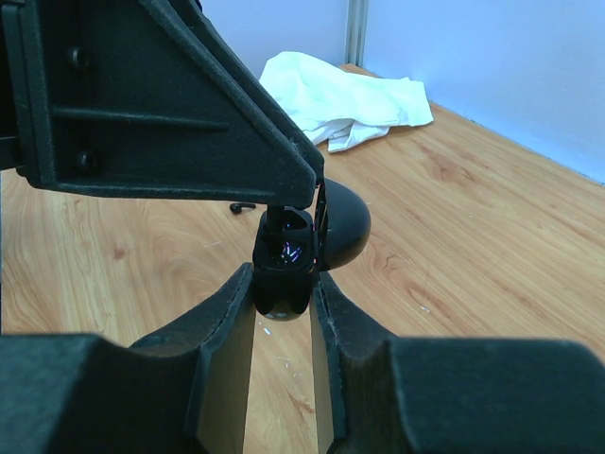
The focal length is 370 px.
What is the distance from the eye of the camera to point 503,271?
1.267 ft

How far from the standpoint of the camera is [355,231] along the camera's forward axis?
11.6cm

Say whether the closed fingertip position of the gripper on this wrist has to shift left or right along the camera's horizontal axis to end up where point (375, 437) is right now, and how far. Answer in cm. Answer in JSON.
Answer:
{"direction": "right", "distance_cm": 1.6}

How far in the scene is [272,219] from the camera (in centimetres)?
13.1

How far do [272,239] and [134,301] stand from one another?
29.0cm

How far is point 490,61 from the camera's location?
60.4 cm

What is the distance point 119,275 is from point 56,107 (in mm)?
323

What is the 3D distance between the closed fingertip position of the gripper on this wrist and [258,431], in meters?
0.186

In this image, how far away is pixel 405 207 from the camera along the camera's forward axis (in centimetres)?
46.7

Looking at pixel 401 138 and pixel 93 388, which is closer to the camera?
pixel 93 388

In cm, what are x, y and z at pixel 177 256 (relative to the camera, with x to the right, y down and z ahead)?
(-13.6, 3.6, 40.7)

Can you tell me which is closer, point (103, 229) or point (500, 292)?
point (500, 292)

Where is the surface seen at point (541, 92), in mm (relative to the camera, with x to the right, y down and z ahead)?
(367, -201, 553)

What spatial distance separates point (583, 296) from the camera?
14.24 inches

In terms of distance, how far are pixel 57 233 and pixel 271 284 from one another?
42.9 centimetres

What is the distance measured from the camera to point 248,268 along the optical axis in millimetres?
139

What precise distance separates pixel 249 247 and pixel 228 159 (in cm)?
30.6

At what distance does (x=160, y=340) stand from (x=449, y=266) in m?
0.371

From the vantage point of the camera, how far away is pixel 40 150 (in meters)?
0.104

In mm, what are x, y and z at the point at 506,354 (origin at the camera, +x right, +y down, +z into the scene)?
(19, 12, 34)

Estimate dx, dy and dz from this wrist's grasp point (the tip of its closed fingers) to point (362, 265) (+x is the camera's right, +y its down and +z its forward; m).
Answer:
(0.074, 0.024, 0.247)

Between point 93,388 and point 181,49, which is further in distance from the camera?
point 181,49

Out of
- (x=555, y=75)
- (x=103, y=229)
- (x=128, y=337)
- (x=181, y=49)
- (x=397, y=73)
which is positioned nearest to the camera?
(x=181, y=49)

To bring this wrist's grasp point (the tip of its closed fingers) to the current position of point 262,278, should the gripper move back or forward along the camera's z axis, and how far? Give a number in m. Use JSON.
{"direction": "back", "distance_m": 0.033}

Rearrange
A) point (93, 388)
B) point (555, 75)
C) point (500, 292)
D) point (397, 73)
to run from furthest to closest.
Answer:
point (397, 73) → point (555, 75) → point (500, 292) → point (93, 388)

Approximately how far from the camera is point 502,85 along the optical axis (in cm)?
60.1

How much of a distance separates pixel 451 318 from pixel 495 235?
14.0 centimetres
